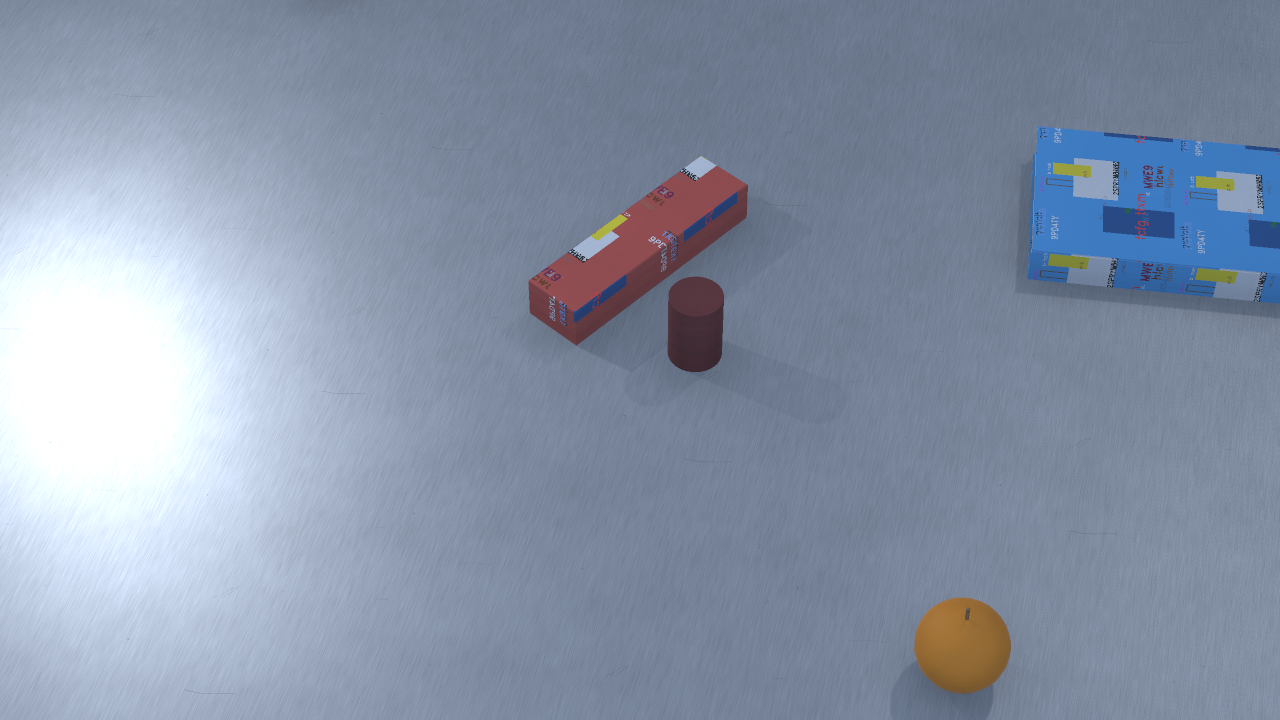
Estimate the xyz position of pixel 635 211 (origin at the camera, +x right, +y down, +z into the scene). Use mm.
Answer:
(-3, -110, 1792)

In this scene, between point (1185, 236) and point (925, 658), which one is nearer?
point (925, 658)

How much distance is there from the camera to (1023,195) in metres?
1.85

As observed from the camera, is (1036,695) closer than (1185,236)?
Yes

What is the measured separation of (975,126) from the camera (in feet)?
6.26

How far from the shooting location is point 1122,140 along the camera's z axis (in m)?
1.85

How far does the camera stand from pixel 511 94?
6.351 ft

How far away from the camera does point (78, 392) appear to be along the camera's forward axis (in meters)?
1.72

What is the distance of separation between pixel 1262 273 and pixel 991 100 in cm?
28.3

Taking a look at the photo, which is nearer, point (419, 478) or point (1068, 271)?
point (419, 478)

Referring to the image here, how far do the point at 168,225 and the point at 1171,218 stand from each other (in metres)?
0.75

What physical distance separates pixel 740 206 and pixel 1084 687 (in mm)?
475

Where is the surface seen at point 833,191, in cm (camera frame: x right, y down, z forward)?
(14.9, -12.9, 185.8)

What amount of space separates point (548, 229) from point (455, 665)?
40.6 centimetres

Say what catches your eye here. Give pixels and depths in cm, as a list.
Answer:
- box (637, 250): 176.4 cm

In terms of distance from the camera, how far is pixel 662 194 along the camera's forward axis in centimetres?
180.5

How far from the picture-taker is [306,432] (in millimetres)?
1691

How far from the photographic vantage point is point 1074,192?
71.46 inches
